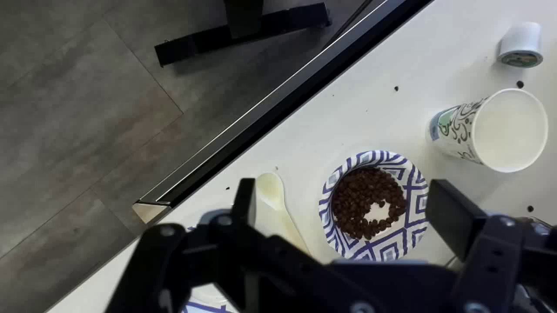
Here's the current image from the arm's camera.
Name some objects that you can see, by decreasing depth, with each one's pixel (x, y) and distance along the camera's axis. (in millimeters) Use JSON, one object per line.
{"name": "patterned paper bowl", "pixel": [394, 242], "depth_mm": 436}
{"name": "white plastic spoon", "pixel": [270, 188], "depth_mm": 433}
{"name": "paper cup", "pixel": [506, 131], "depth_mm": 356}

